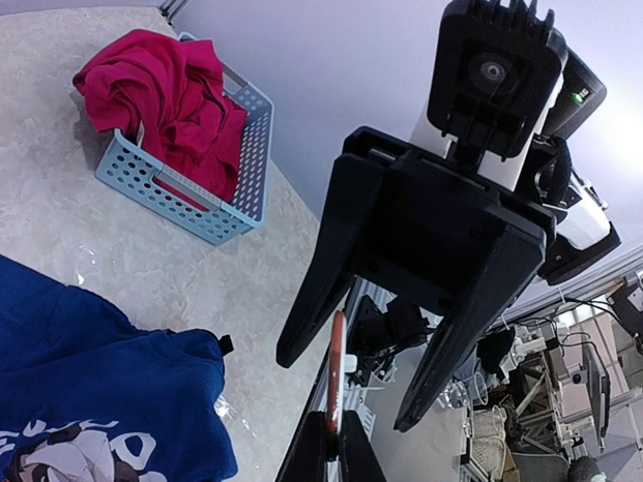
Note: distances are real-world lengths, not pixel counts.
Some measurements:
The straight-line distance between the spot at (470, 430) and the spot at (325, 171) is 800 mm.
From the look of it, the spot at (300, 87) is 667 mm from the camera.
In camera coordinates, the spot at (151, 449) has a depth of 147 mm.
The camera sees the spot at (325, 171) at a depth of 731 mm.
